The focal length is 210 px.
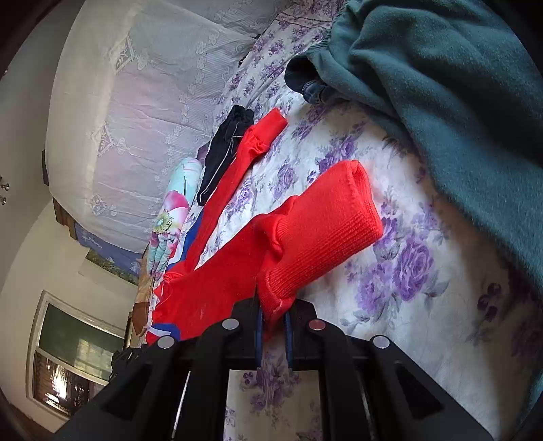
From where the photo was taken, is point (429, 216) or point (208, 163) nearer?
point (429, 216)

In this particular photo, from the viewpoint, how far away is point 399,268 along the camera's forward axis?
0.074 metres

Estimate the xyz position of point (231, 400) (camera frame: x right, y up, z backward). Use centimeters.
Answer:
(-3.5, -14.1, -13.0)

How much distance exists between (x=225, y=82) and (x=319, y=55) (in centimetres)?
64.5

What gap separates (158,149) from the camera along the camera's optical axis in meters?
0.809

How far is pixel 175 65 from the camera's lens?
20.35 inches

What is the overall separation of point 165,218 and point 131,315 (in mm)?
1479

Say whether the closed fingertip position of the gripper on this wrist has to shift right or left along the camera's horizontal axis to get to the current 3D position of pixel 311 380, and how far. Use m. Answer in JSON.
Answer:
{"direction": "right", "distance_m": 0.019}

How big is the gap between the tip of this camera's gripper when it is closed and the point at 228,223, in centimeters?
18.6

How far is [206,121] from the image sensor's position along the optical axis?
29.02 inches

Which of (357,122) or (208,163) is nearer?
(357,122)

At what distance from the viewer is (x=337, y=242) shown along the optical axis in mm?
78

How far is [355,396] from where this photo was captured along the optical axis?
0.042m

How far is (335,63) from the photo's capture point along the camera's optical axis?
108 millimetres

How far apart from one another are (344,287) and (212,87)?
0.791 metres

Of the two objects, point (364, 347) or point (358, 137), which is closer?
point (364, 347)

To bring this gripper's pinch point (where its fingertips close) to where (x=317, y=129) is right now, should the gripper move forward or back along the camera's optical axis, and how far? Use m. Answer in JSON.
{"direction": "forward", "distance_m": 0.054}

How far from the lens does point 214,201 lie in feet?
1.298

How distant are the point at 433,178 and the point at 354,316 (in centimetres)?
6.9

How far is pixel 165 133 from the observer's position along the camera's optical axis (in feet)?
2.495

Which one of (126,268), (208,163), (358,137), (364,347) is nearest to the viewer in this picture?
(364,347)

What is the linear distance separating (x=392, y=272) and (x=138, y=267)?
1893 millimetres

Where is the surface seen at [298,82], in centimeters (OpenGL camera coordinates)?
(2.9, 16.9, -19.3)

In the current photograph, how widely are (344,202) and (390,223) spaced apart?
27 mm

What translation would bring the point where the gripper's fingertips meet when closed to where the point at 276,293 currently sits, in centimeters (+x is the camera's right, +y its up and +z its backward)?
(0.0, 0.8, 3.5)

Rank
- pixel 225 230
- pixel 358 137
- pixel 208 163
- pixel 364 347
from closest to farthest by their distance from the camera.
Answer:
pixel 364 347, pixel 358 137, pixel 225 230, pixel 208 163

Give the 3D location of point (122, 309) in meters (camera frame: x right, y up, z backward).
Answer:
(-1.401, -0.726, -1.475)
